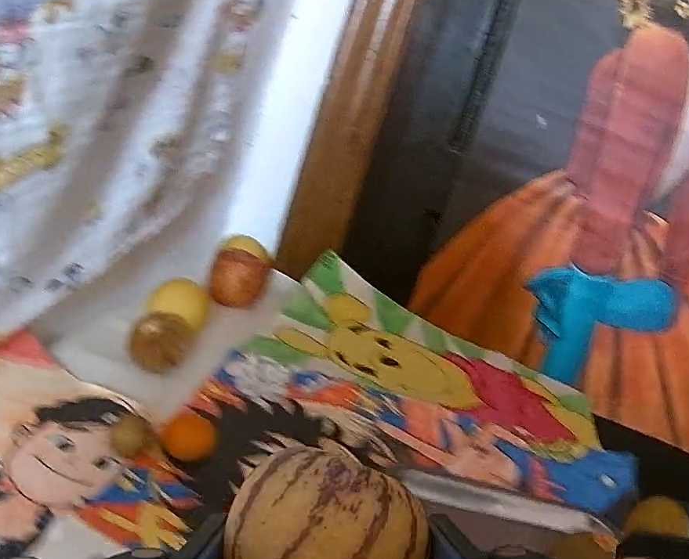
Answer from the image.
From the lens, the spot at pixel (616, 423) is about 89.2 cm away.
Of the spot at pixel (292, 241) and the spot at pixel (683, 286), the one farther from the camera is the spot at pixel (683, 286).
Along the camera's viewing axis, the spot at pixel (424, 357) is 63.1 cm out.
